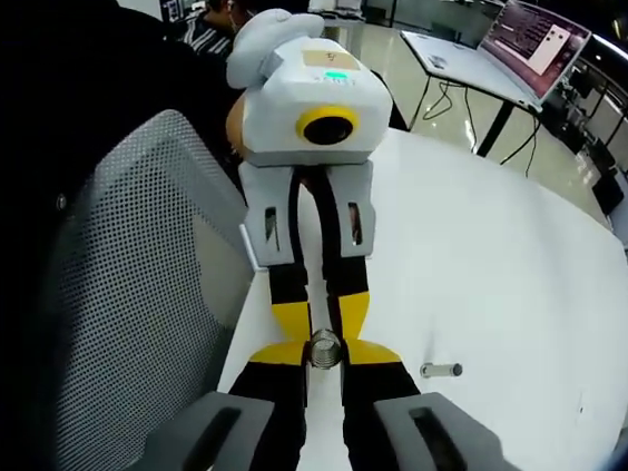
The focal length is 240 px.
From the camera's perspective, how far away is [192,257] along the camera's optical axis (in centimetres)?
19.9

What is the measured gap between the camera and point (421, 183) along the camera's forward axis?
0.323 m

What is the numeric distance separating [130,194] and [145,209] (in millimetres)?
19

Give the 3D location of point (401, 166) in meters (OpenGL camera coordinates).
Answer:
(0.136, 0.108, -0.340)

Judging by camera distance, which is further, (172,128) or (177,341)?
(177,341)

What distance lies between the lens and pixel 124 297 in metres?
0.133

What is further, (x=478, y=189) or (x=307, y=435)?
(x=478, y=189)

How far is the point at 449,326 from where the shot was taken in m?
0.214

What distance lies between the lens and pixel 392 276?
0.247 m

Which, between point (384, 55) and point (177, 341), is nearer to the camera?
point (177, 341)

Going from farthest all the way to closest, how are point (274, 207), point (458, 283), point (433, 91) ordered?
1. point (433, 91)
2. point (458, 283)
3. point (274, 207)

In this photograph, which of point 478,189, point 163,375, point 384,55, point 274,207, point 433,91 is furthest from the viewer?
point 384,55

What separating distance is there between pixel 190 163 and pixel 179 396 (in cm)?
22.7

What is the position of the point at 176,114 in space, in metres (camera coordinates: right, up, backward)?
(-0.108, 0.096, -0.145)

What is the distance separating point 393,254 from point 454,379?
162mm

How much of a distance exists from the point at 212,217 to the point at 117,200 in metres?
0.100

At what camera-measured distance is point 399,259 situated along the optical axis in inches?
10.14

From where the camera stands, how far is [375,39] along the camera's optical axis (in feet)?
8.975

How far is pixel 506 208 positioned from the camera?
30.5cm

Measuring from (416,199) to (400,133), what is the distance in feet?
0.539

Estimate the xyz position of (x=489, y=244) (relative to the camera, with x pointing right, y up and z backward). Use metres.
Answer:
(0.249, -0.012, -0.269)

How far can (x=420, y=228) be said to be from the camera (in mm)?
280

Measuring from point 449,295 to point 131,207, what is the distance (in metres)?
0.319
